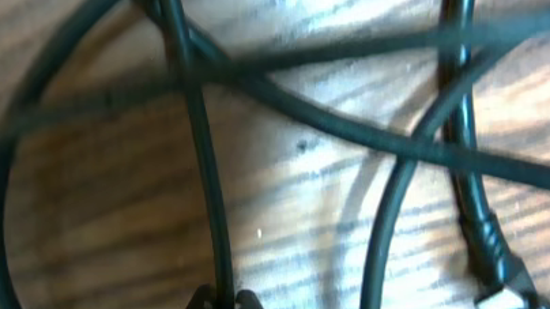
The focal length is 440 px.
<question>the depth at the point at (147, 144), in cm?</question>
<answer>roughly 9.4 centimetres</answer>
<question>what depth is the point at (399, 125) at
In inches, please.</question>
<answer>roughly 4.0 inches</answer>
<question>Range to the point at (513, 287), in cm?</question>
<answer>roughly 10.6 centimetres</answer>
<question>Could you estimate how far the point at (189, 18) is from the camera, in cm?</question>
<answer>roughly 9.0 centimetres</answer>
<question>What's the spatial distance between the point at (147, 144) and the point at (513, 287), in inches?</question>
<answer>roughly 3.5 inches</answer>
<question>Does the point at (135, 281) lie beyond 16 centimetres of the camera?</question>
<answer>no</answer>
